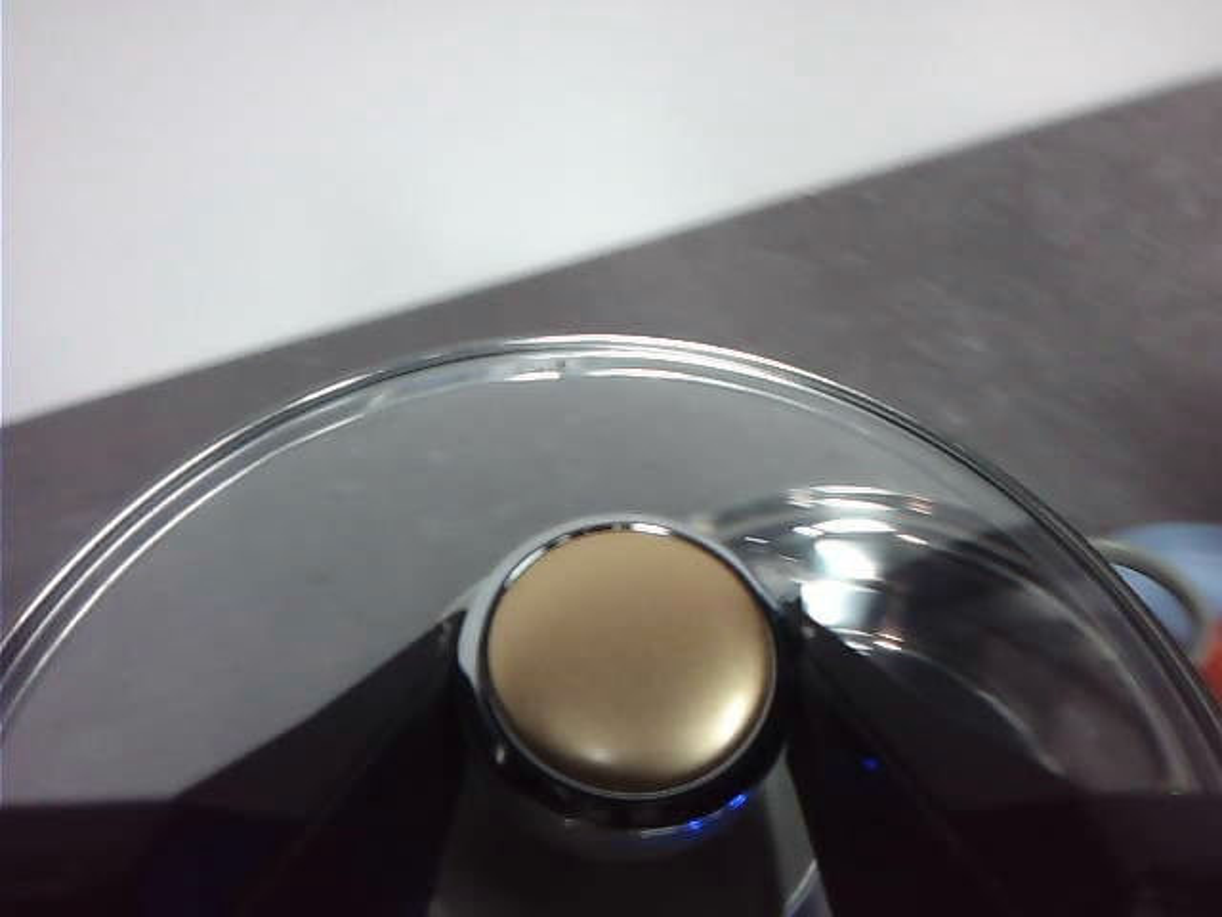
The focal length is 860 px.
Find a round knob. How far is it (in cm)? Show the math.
Location: (631, 650)
Edges: (487, 661), (774, 661)
Span in pixels = 774 - 487 = 287 px
True span ~ 3.5 cm
Distance = focal length * true span / span in pixels = 860 * 3.5 / 287 = 10.5 cm
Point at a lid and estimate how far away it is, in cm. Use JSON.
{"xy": [625, 524], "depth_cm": 11.4}
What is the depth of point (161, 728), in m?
0.153
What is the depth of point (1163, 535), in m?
0.518
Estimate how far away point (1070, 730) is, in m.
0.158
